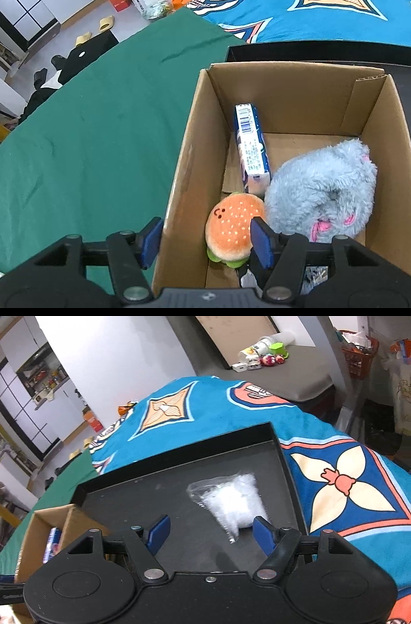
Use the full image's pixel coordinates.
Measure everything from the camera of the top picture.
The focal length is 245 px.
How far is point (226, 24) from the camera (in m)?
0.362
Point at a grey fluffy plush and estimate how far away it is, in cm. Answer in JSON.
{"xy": [322, 191], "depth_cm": 14.1}
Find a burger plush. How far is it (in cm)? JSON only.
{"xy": [234, 230], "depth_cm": 17.0}
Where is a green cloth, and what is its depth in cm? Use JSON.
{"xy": [80, 142], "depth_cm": 35.3}
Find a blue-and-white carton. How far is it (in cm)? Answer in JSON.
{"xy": [250, 145], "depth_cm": 17.7}
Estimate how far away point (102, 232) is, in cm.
26.8
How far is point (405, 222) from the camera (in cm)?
10.9
